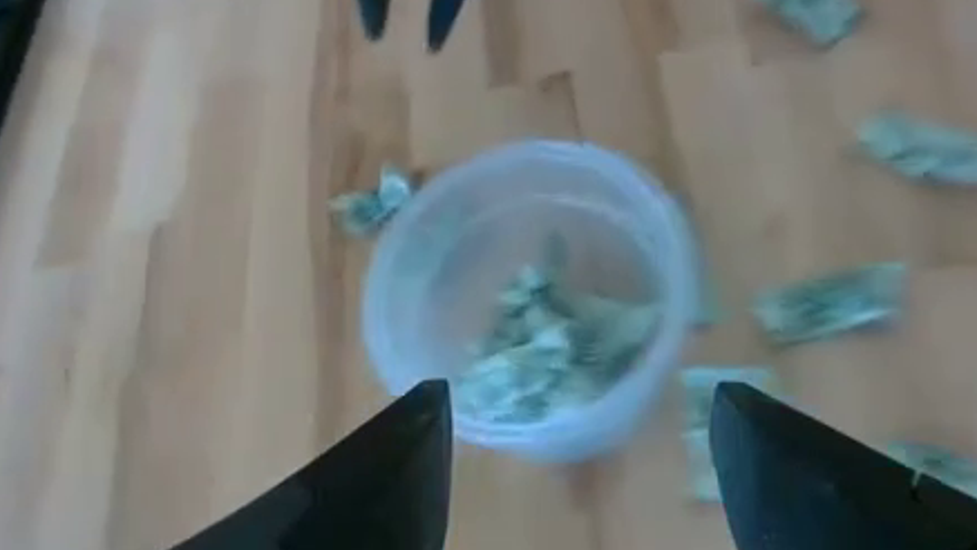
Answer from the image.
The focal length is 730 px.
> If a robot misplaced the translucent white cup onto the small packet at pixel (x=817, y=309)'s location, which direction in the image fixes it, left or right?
Left
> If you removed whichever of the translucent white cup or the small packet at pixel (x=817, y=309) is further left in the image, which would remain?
The small packet
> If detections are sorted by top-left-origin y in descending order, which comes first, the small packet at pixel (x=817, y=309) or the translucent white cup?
The small packet
